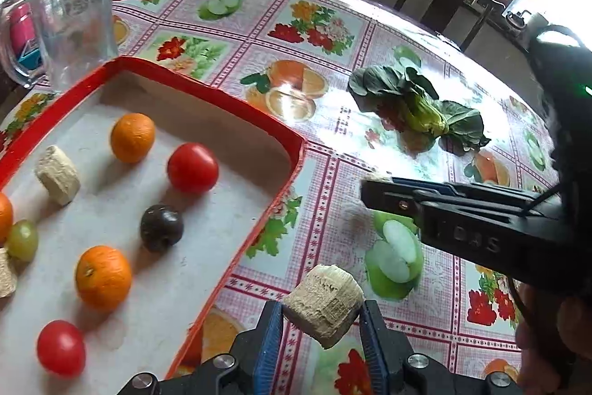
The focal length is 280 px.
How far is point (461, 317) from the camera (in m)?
0.200
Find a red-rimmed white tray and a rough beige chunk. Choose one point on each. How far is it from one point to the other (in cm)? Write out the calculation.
Red-rimmed white tray: pixel (266, 150), depth: about 19.2 cm
Rough beige chunk: pixel (322, 306), depth: about 11.1 cm
Gap in the image plane: about 9.8 cm
Depth gap = 19.2 - 11.1 = 8.1 cm
Total distance = sqrt(gap in the image plane^2 + depth gap^2) = sqrt(9.8^2 + 8.1^2) = 12.7 cm
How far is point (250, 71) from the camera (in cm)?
23.3
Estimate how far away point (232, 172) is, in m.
0.183
